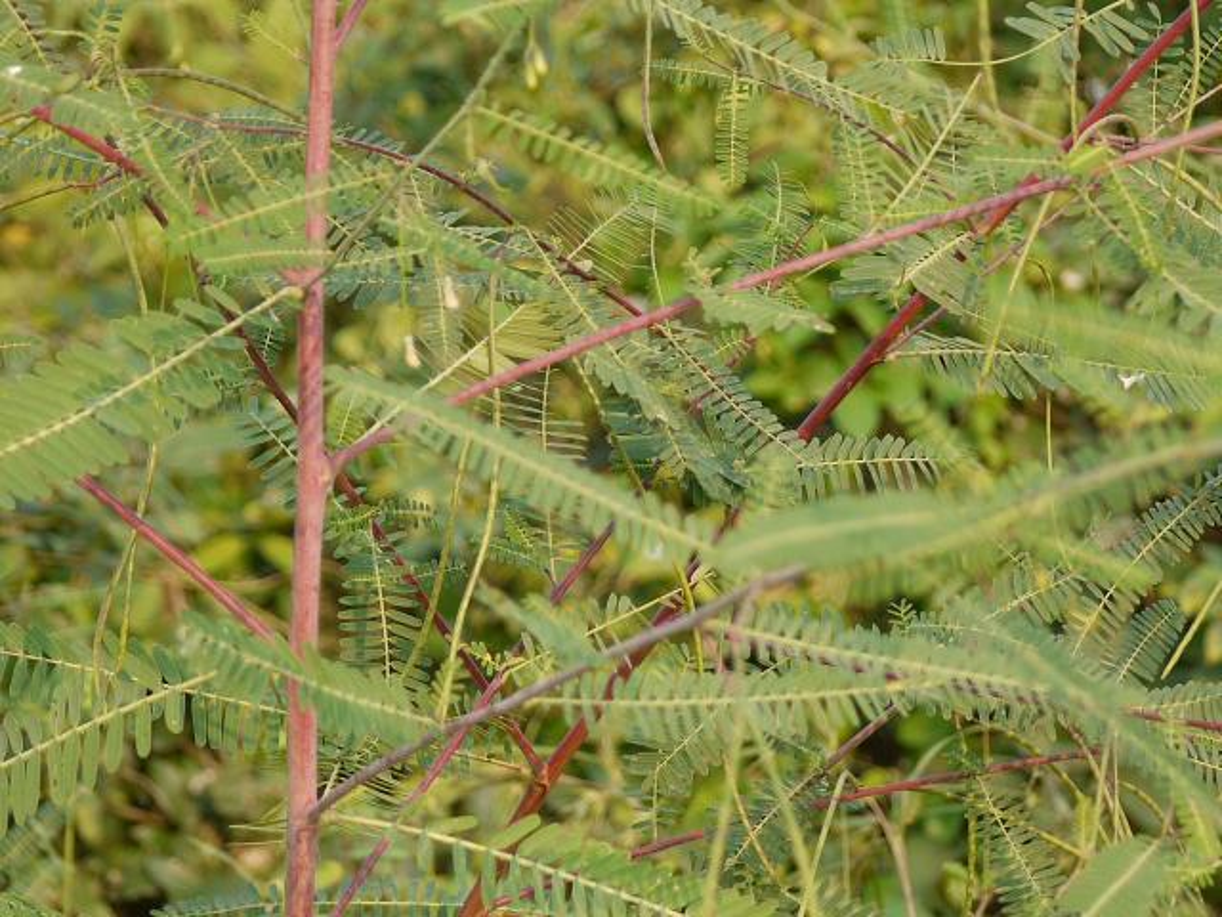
point-to-point distance the green leaflet @ (x=531, y=469)–the red stem @ (x=827, y=413) (centimetres) = 29.9
the red stem @ (x=827, y=413) camera depth (centimetres) = 123.5
